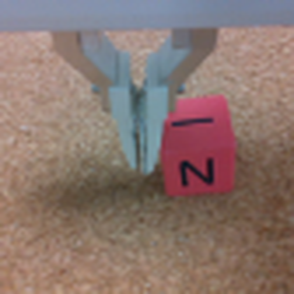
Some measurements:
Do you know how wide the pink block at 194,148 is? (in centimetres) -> 3.1 centimetres.
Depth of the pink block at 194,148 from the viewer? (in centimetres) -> 16.5 centimetres.
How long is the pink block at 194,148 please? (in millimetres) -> 46 millimetres.
